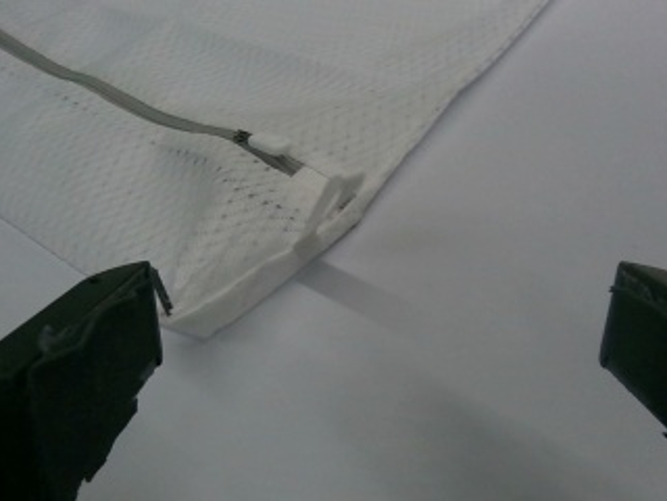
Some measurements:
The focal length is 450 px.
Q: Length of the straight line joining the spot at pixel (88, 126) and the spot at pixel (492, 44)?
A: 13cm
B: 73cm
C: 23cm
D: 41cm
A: C
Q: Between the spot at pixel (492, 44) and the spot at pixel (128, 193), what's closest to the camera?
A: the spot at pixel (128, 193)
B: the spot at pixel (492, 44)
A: A
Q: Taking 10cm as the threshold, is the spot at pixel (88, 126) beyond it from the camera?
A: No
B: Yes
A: B
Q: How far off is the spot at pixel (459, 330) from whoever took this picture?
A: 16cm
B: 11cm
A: A
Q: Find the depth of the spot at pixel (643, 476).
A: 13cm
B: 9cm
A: A
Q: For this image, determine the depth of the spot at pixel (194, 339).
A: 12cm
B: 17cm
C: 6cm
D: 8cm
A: B
